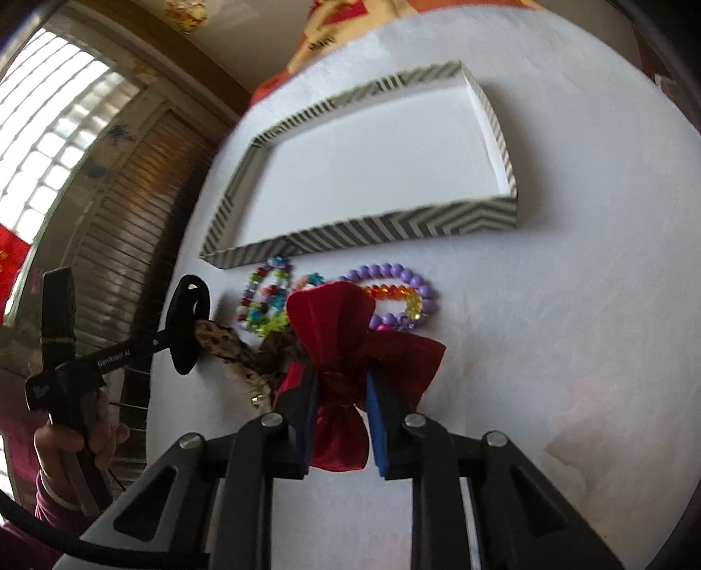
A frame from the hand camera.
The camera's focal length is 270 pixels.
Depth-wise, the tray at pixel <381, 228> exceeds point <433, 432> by 0.12 m.
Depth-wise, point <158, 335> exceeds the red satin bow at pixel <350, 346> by 0.11 m.
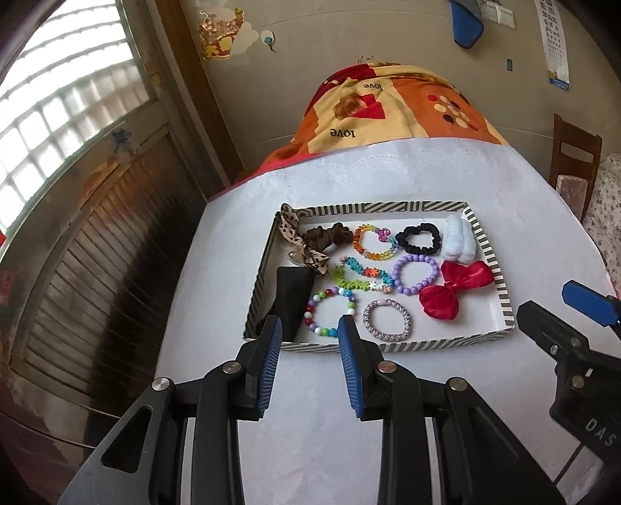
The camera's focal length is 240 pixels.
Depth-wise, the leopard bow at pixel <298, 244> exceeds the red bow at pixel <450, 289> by 0.10 m.
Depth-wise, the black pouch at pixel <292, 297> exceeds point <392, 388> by 0.22 m.
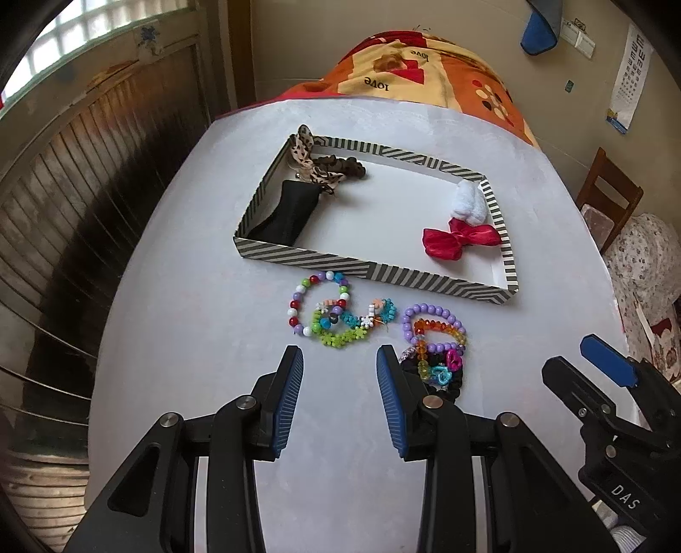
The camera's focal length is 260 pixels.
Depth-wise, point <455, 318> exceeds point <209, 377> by 0.05 m.
